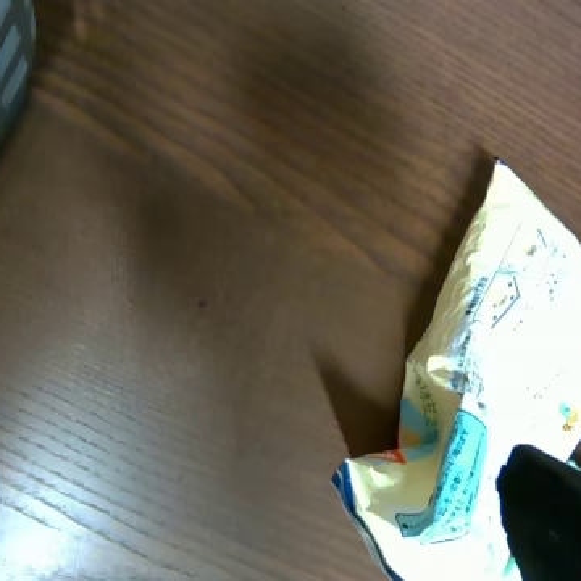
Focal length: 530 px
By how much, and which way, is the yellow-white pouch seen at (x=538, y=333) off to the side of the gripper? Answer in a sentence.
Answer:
It comes to 14.1 centimeters right.
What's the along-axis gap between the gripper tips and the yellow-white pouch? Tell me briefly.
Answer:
Approx. 14.4 centimeters.
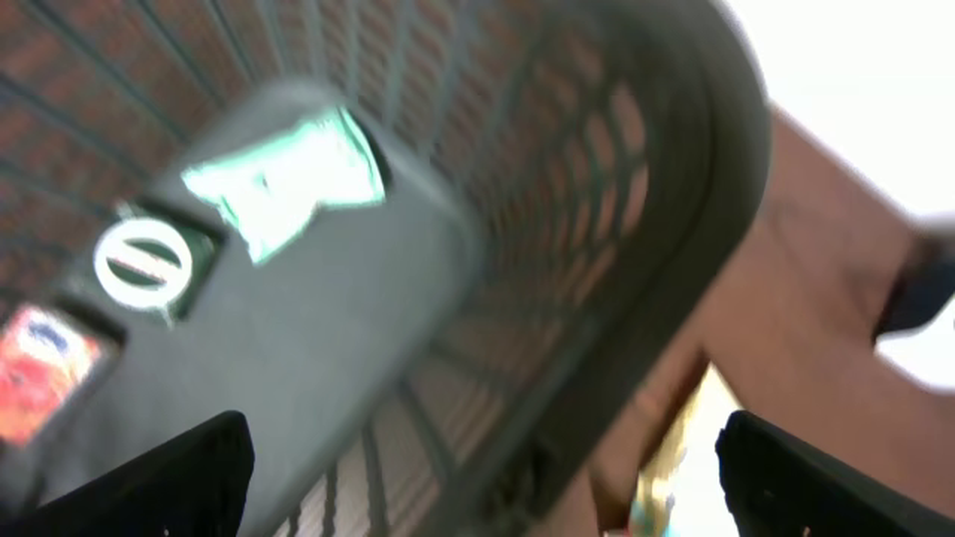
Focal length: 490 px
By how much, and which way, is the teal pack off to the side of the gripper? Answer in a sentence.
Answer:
It comes to 12.6 centimeters left.
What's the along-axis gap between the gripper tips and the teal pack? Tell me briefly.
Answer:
Approx. 26.5 centimeters.
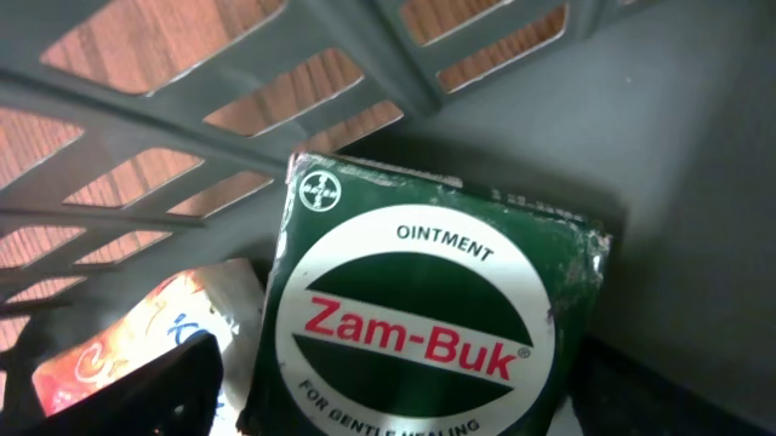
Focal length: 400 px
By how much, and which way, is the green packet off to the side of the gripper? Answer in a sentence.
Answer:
It comes to 1.0 centimeters right.
